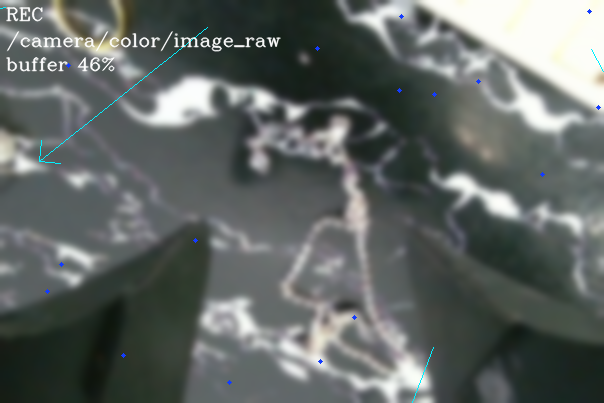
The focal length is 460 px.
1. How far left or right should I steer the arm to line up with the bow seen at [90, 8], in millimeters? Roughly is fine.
left by 70 mm
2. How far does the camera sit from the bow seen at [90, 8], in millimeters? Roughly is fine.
145 mm
